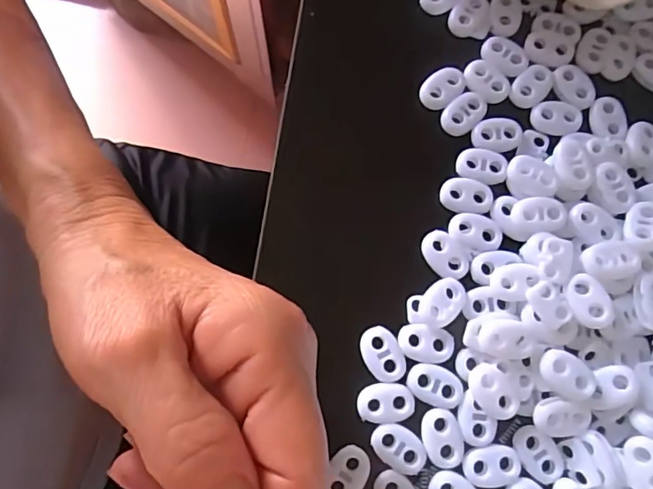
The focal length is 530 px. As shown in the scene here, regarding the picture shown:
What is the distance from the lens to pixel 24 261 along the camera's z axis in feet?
0.92

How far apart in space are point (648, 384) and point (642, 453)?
0.03 meters

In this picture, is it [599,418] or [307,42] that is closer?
[599,418]

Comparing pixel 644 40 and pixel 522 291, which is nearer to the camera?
pixel 522 291

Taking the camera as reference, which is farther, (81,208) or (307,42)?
(307,42)

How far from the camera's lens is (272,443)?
0.458 feet

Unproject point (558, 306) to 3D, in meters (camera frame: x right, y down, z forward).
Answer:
(0.092, 0.025, 0.210)

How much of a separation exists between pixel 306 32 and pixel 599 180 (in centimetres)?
21.7

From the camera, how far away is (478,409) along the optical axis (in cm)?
21.1

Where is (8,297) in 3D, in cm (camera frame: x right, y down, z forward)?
(-16.3, 2.7, 27.1)

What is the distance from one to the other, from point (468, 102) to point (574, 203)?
0.210 ft

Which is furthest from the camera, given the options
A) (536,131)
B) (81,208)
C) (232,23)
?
(232,23)

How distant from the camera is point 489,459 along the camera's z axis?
20.8cm

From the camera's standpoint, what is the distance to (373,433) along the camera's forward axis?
20.9 centimetres

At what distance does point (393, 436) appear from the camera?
209 mm

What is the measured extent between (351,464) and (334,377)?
0.03 metres

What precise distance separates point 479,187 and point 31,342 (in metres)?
0.23

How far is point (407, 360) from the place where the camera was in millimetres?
217

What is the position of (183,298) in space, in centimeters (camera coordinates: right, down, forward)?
(-3.9, 1.5, 14.6)

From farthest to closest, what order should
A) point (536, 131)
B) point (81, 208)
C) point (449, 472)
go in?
point (536, 131) > point (449, 472) > point (81, 208)

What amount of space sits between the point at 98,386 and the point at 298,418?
5.1 cm

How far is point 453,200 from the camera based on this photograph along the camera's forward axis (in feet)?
0.75

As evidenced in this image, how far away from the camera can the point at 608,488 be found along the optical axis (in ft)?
0.66
